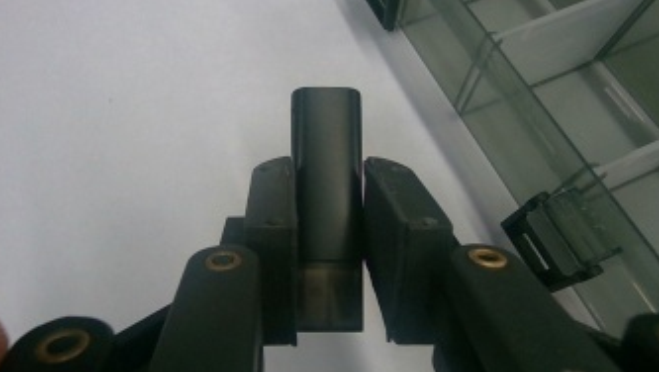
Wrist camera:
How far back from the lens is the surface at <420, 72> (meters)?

It's 0.180 m away.

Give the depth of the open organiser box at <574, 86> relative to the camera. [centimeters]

About 17.7 cm.

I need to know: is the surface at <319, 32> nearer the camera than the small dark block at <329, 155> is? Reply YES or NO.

NO

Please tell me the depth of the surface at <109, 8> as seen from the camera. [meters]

Its depth is about 0.195 m.

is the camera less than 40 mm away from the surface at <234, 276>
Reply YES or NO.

NO

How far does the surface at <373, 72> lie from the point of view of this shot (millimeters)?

It's about 181 mm away.

